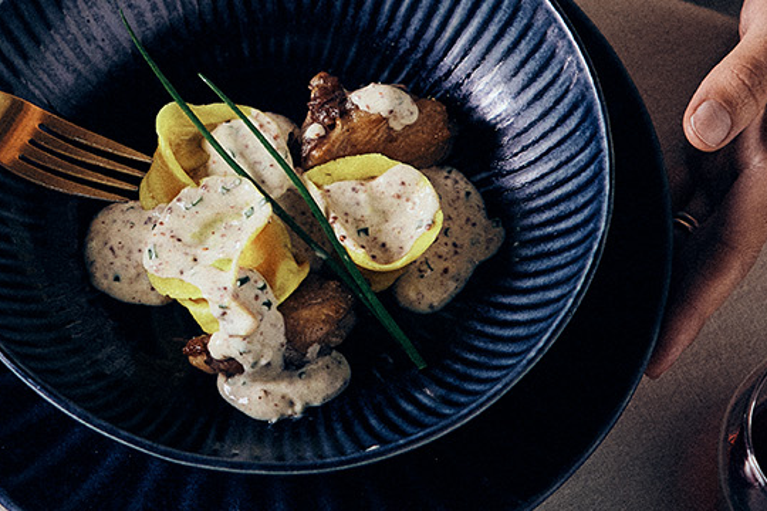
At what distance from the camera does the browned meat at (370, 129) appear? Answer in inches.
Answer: 17.0 in
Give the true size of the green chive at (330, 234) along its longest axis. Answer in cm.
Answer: 13.4 cm
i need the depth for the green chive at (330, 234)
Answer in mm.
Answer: 396 mm
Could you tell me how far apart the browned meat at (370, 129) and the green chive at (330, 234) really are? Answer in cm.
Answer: 5.4 cm
